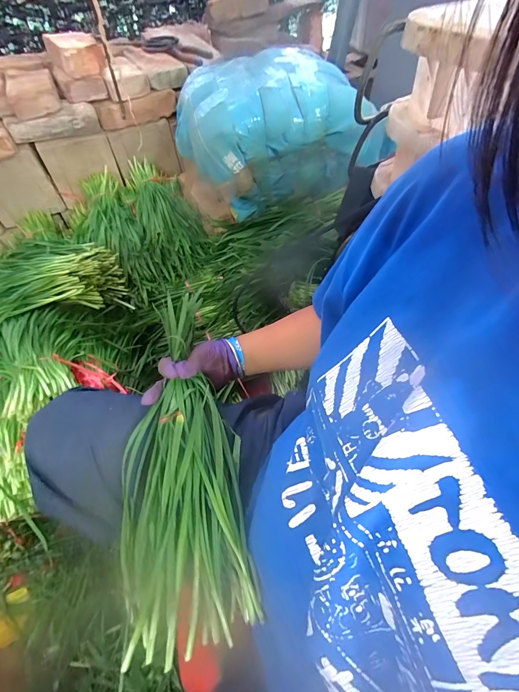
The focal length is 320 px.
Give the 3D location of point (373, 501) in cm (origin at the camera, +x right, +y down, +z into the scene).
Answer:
(6.6, 9.0, 18.8)

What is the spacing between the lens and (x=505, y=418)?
16.0 centimetres

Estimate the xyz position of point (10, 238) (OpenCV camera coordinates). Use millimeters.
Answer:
(-817, -352, 1062)

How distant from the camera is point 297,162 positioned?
81.3cm

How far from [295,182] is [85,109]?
2.112ft

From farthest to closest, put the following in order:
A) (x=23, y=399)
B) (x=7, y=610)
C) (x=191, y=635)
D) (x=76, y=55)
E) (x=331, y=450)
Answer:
(x=76, y=55)
(x=7, y=610)
(x=23, y=399)
(x=191, y=635)
(x=331, y=450)

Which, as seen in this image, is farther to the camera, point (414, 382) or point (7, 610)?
point (7, 610)

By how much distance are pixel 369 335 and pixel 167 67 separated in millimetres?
1148

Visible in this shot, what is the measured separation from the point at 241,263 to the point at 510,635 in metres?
0.74

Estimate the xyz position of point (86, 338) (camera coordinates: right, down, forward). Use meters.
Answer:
(-0.372, -0.017, 0.698)

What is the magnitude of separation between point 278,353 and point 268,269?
1.182ft

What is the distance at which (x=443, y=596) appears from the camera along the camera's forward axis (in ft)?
0.52

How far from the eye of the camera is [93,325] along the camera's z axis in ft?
2.40

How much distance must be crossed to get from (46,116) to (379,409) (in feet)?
3.81

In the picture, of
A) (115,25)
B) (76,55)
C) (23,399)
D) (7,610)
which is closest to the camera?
(23,399)

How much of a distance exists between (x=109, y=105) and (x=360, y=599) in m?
1.24

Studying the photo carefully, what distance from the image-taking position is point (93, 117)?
94.0 centimetres

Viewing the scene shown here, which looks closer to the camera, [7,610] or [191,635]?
[191,635]

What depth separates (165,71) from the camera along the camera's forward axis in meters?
0.94

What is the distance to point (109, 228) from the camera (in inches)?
35.66

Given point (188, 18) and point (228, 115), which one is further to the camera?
point (188, 18)

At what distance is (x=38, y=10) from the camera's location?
1.02m

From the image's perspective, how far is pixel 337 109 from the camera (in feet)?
2.50
